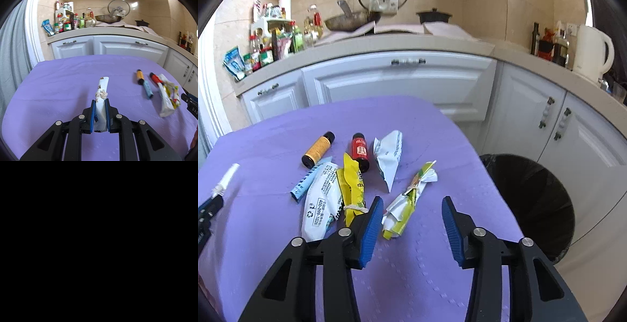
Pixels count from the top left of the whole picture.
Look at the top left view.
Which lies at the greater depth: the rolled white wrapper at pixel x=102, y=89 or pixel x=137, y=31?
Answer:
pixel x=137, y=31
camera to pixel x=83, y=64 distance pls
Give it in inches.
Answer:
approx. 12.8 inches
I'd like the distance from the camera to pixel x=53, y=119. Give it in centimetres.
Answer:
approx. 13.6 centimetres
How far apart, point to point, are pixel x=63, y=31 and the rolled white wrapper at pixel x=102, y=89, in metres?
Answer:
approx. 0.694 metres
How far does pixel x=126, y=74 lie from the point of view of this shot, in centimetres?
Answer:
approx. 26.1 centimetres
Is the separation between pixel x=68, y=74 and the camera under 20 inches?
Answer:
yes
